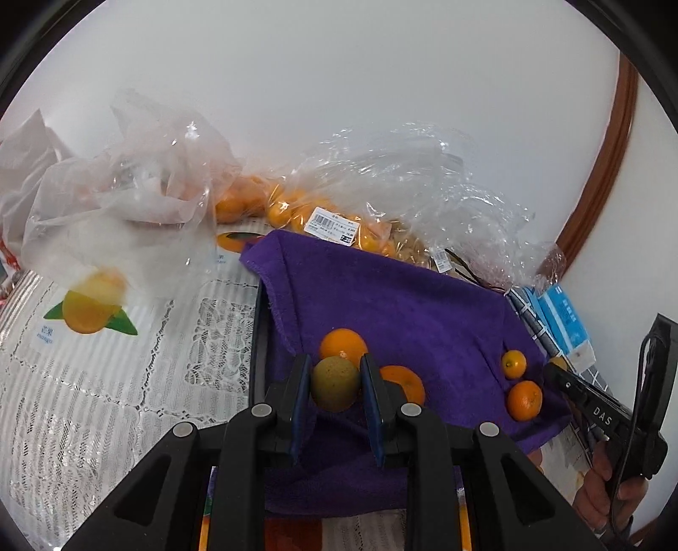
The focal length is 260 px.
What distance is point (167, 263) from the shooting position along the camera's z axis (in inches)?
7.52

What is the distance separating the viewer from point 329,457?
12.2 cm

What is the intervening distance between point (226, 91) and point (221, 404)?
361mm

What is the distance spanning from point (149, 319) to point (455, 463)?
191mm

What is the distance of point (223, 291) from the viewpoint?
196 mm

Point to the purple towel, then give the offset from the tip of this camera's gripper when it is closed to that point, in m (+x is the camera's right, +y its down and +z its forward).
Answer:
(407, 306), offset (0.077, -0.022, 0.136)

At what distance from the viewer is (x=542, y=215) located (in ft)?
1.49

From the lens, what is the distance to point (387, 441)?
0.07 meters

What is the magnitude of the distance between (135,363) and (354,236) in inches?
9.89

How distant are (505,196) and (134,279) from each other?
0.59 m

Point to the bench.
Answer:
(105,381)

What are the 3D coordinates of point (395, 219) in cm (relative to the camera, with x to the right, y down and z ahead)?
(8.5, -10.4, 34.7)

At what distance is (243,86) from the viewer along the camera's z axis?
0.25 m

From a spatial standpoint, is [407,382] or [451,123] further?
[451,123]

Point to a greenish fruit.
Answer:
[335, 383]

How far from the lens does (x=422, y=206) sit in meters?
0.35

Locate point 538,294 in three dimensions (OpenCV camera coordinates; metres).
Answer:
(0.409, 0.001, 0.405)

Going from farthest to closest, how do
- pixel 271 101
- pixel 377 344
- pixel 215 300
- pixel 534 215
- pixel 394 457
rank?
pixel 534 215 > pixel 271 101 > pixel 377 344 > pixel 215 300 > pixel 394 457

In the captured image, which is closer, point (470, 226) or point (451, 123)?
point (451, 123)

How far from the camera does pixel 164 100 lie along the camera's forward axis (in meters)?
0.23
